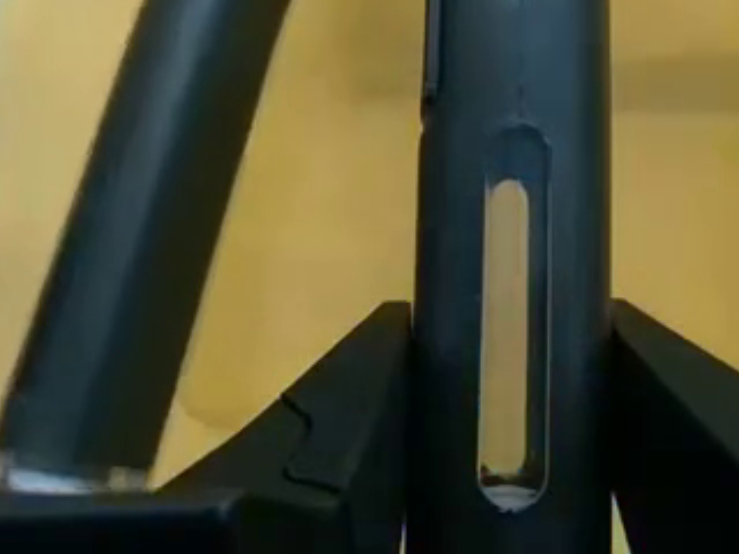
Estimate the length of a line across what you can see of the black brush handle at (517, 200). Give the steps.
Real span ≈ 2.4 cm
Edges: (419, 200), (608, 200)
Span in pixels = 608 - 419 = 189 px
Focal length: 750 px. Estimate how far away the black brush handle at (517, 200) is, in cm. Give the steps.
Distance = focal length · real span / span in pixels = 750 · 2.4 / 189 = 9.5 cm
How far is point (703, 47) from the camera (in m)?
0.18
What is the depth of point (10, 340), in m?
0.26
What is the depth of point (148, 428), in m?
0.16
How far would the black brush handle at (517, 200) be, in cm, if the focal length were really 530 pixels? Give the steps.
Distance = focal length · real span / span in pixels = 530 · 2.4 / 189 = 6.7 cm
